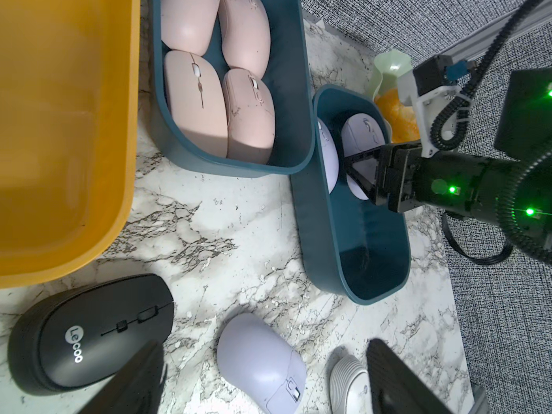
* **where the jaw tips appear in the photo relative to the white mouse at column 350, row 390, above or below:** above
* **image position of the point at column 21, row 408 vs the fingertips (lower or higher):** lower
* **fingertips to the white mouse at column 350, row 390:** right: 0.102 meters, down: 0.225 meters and forward: 0.114 meters
